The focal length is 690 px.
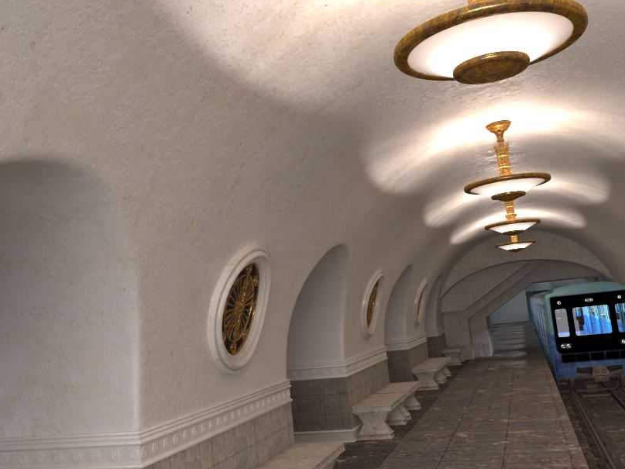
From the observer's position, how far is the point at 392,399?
1101cm

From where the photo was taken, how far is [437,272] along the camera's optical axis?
19548mm

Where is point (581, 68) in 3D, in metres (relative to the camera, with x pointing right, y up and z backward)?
(2.47, 1.52, -6.40)

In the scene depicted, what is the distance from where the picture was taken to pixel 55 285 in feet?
15.9

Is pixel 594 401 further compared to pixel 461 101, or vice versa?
pixel 594 401

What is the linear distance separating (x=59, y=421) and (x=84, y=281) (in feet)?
3.72

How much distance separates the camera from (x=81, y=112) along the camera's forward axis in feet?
11.5

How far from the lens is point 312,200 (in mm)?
7253

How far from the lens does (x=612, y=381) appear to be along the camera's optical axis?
69.8ft

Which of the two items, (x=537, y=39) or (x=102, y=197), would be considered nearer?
(x=537, y=39)

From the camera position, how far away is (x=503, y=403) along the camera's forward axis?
12.9m

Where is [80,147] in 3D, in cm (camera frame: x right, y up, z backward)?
(-125, 47, -365)

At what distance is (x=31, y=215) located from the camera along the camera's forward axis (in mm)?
4354

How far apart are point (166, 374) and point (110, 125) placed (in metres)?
2.27

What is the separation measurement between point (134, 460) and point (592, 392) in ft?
62.9

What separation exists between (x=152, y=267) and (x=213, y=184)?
31.3 inches

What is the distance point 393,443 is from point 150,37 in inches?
310

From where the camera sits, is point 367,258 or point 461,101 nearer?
point 461,101

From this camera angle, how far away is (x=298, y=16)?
4.28 meters

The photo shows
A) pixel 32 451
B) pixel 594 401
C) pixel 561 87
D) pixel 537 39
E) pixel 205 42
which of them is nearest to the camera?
pixel 537 39

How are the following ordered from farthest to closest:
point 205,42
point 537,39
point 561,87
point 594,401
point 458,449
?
point 594,401 > point 458,449 > point 561,87 > point 205,42 > point 537,39

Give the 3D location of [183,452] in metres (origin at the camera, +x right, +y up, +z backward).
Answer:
(-1.02, -1.73, -5.44)

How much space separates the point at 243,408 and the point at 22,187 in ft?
11.4
